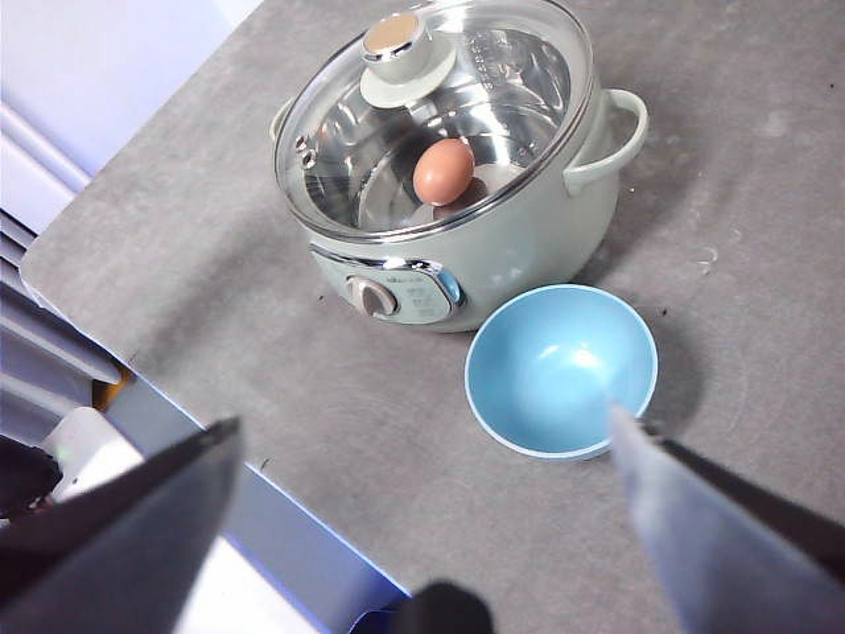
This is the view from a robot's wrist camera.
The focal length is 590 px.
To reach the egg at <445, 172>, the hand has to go right.
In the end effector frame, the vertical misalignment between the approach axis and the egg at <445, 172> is 1.0 centimetres up.
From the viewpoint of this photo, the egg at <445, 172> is 45.5 centimetres away.
